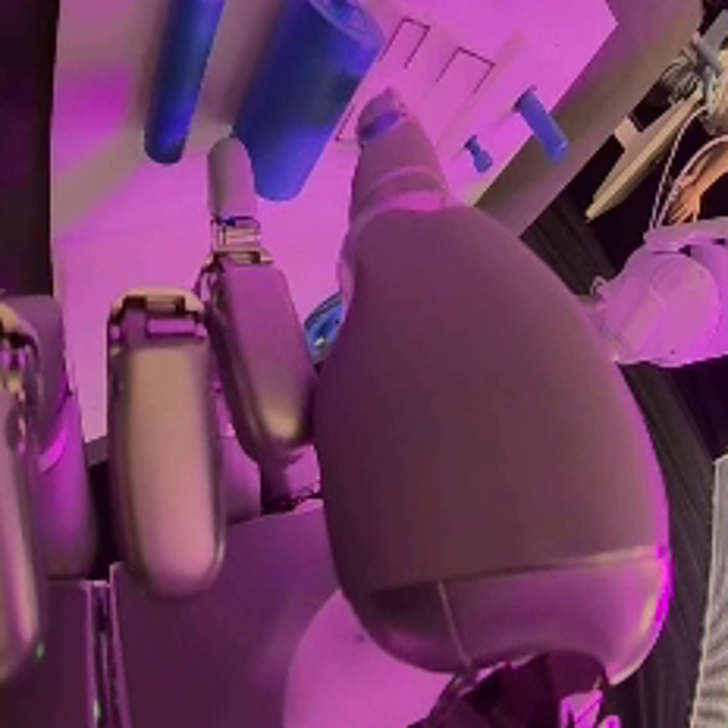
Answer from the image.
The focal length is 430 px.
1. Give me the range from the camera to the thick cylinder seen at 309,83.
About 4.4in from the camera.
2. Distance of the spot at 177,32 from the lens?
3.4in, roughly.
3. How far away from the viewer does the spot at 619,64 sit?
Roughly 14.6in from the viewpoint.
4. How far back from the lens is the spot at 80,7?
Roughly 2.9in.
